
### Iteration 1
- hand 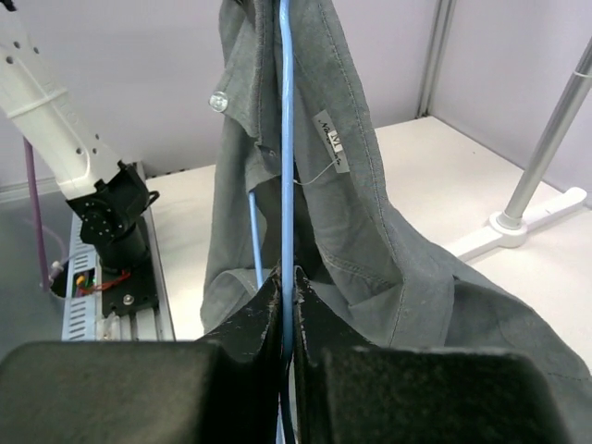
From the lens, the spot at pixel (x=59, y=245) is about 57.2 centimeters away.
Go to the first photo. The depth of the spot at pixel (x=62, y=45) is 59.8 centimeters.
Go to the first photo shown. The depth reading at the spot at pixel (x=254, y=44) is 17.8 centimeters.

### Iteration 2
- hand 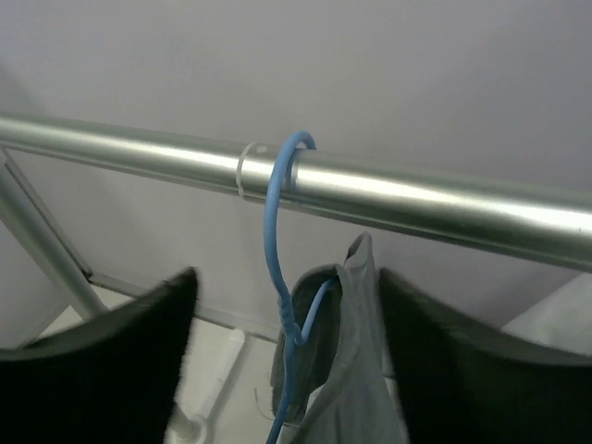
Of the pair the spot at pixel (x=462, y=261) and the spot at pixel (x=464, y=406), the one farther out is the spot at pixel (x=462, y=261).
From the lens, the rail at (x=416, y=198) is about 9.3 centimeters away.
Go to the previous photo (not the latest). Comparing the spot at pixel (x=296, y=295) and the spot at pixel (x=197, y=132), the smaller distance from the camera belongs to the spot at pixel (x=296, y=295).
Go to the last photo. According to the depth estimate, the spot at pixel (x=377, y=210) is 9.7 centimeters from the camera.
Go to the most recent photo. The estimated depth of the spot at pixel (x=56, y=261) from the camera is 26.2 centimeters.
